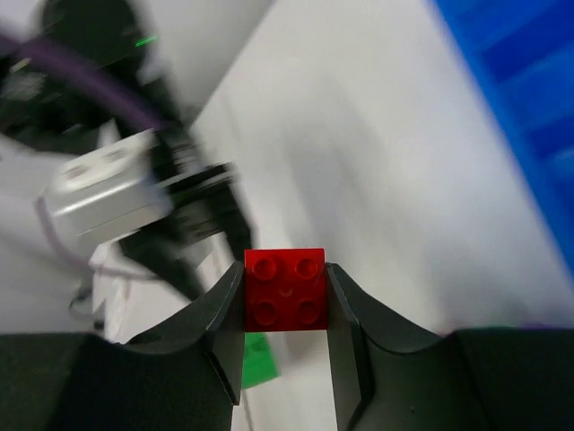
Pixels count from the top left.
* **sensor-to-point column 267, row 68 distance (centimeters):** 61
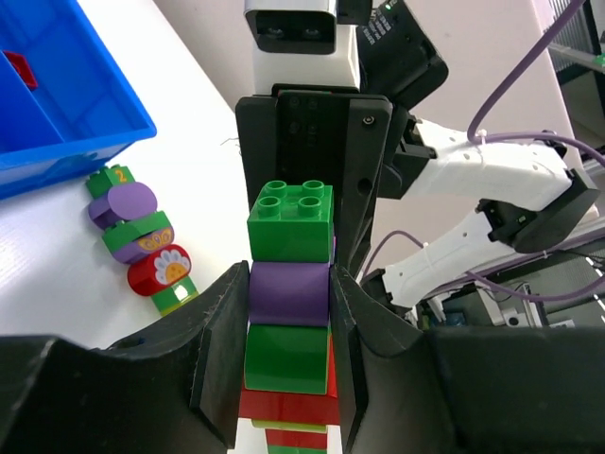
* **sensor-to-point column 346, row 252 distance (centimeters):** 20
